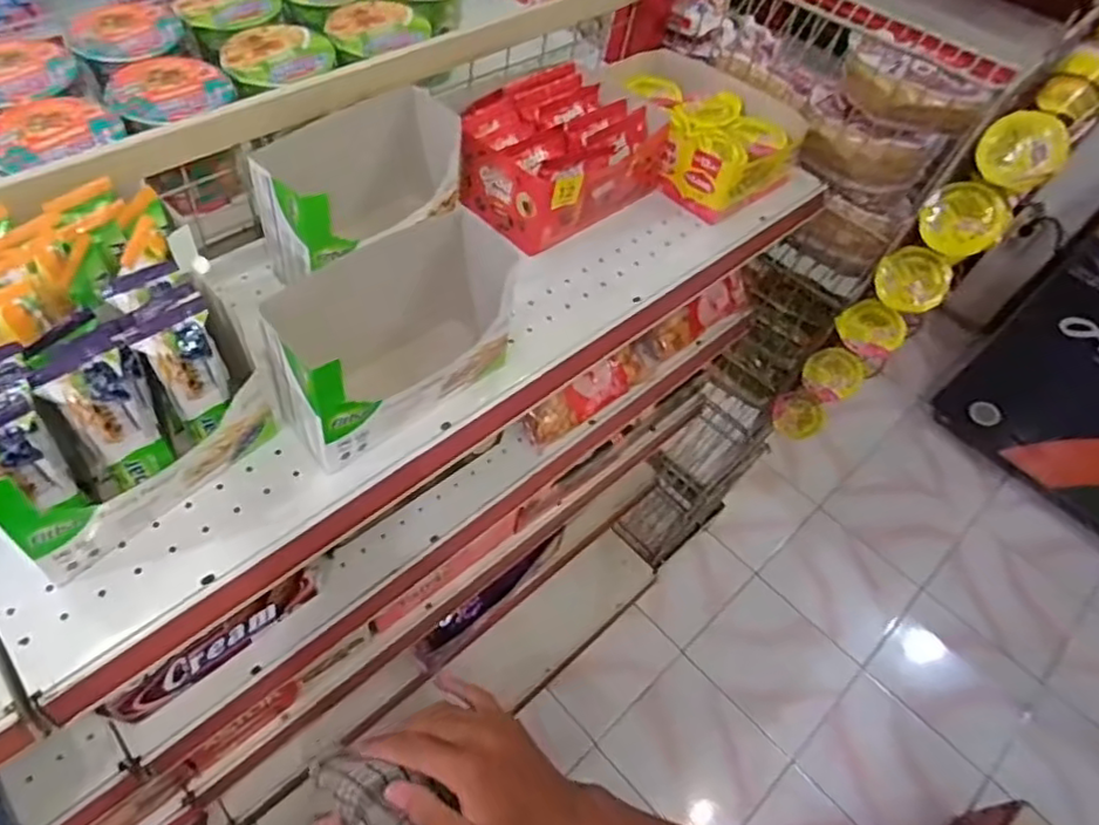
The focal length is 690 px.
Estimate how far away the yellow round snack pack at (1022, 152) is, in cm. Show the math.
Edges: (974, 152), (1070, 152)
True size ~ 9.1 cm
Apparent size = 1070 - 974 = 96 px
Distance from the camera = focal length * true size / apparent size = 690 * 9.1 / 96 = 65.4 cm
